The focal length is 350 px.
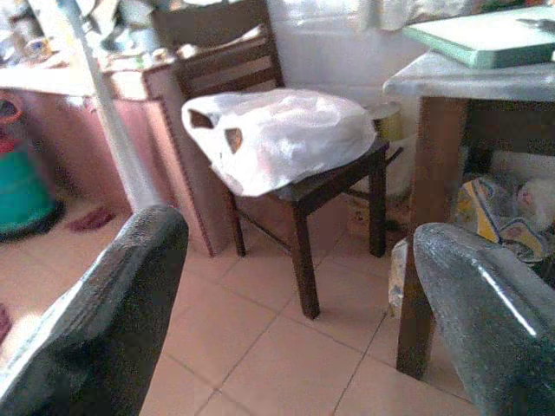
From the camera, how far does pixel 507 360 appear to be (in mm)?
64

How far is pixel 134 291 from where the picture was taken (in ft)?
0.217

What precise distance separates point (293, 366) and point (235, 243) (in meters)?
0.487

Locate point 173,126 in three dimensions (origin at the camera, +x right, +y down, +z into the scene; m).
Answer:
(-0.319, -0.238, 1.046)

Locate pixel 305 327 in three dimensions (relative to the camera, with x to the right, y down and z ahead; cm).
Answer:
(7.1, 34.6, 101.1)

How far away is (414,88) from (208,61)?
0.722m

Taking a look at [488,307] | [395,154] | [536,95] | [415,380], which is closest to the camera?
[488,307]

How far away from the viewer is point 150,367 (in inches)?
3.05

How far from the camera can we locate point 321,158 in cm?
85.8

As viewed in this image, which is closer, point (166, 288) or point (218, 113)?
point (166, 288)

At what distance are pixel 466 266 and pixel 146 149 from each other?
121.5 centimetres

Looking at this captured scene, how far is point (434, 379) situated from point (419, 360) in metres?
0.088

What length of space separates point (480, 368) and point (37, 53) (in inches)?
84.15

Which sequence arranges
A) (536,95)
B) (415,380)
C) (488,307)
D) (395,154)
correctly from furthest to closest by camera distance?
(395,154)
(415,380)
(536,95)
(488,307)

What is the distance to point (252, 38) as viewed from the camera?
1.118 metres

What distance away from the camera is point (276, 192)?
0.848m

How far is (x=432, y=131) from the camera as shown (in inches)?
19.97

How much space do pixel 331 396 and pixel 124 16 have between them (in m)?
1.114

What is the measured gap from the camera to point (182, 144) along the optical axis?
1.079m

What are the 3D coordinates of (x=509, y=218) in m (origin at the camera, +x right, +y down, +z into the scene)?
(0.600, 0.031, 0.922)

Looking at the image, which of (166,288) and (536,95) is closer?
(166,288)

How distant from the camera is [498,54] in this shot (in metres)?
0.451

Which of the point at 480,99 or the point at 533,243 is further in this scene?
the point at 533,243
